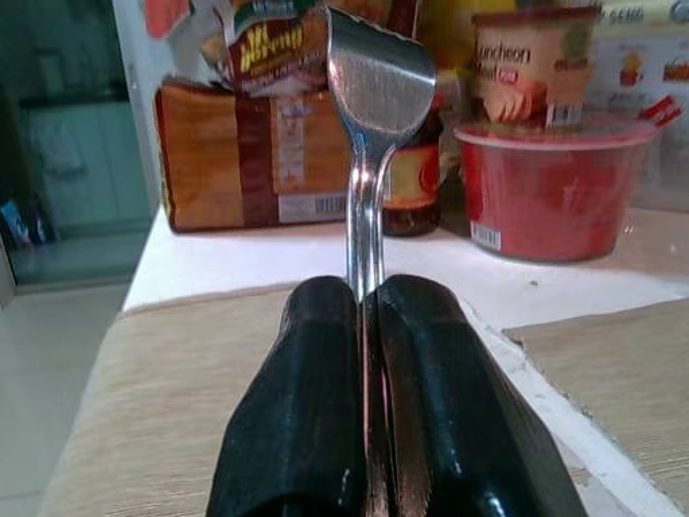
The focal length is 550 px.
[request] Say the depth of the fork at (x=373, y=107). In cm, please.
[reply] About 13.0 cm
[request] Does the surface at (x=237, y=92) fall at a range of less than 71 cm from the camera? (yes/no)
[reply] Yes
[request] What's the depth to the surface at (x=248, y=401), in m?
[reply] About 0.069 m
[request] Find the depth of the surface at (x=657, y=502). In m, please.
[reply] About 0.189 m
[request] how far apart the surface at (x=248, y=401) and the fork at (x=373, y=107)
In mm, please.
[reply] About 84 mm
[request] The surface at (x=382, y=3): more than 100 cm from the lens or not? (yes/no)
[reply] No
